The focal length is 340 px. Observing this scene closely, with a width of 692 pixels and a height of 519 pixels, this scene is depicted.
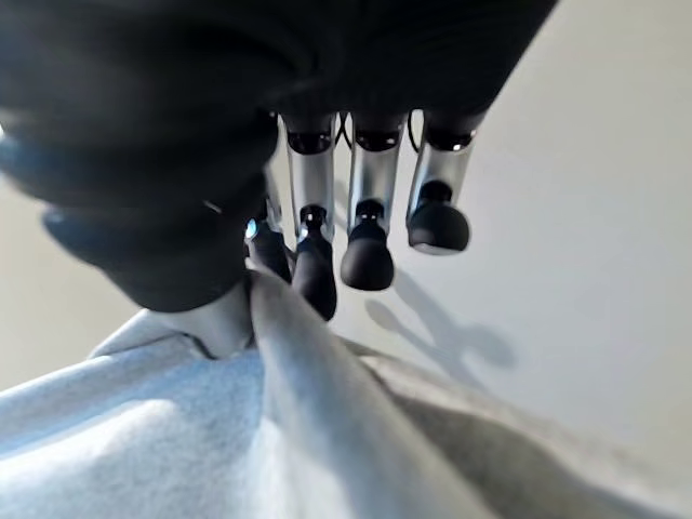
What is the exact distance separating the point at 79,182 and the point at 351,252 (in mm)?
90

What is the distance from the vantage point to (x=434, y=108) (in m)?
0.076

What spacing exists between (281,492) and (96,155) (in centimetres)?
7.9

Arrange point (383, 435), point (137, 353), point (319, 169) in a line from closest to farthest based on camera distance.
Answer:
point (383, 435), point (137, 353), point (319, 169)

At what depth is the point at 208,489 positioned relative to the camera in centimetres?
8.8

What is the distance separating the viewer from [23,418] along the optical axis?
101mm

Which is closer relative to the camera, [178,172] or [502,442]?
[178,172]

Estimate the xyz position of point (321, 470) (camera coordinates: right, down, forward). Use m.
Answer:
(-0.002, 0.042, 0.074)

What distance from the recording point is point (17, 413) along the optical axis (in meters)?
0.101

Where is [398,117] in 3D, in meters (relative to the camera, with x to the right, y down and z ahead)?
(0.023, -0.052, 0.113)

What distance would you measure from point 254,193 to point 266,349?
0.045 m

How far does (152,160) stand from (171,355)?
0.070 metres

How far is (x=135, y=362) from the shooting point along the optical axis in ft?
0.343

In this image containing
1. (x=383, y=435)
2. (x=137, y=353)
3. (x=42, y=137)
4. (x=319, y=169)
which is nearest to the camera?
(x=42, y=137)

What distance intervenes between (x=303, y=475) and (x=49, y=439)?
0.080 metres

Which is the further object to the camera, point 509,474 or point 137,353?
point 137,353

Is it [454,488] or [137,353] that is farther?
[137,353]

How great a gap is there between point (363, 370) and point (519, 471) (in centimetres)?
4.3

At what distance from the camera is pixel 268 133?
0.063 m

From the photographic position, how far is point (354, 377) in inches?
3.39

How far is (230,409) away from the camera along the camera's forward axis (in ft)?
0.317

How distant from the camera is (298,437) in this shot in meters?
0.081

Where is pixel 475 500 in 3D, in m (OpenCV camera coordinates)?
(0.031, 0.048, 0.073)
